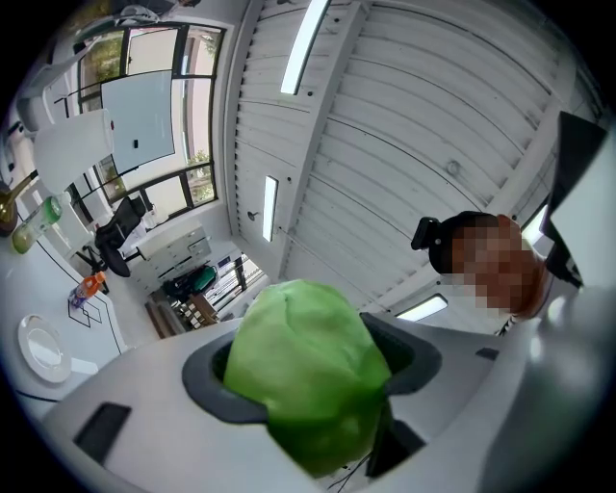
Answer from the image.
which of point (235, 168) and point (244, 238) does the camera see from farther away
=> Point (244, 238)
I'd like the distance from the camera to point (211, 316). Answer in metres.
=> Approx. 3.02 metres
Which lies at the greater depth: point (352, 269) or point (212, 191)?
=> Point (212, 191)
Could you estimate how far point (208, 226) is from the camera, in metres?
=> Approx. 3.09 metres
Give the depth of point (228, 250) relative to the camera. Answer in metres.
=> Approx. 4.20 metres
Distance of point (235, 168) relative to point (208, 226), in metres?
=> Approx. 1.52 metres
